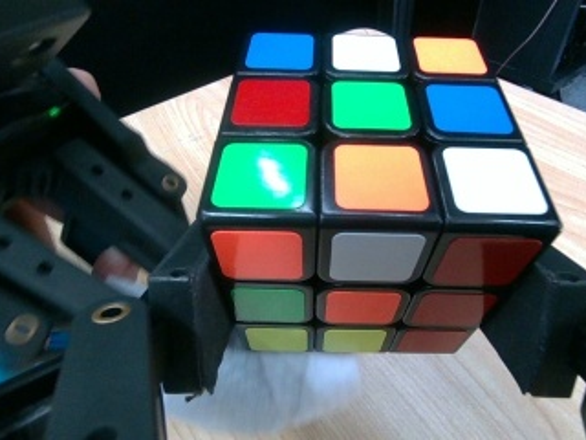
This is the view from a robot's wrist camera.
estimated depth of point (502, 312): 71 mm
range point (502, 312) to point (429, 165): 32 mm
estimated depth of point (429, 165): 61 mm
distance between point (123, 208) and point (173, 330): 61 mm
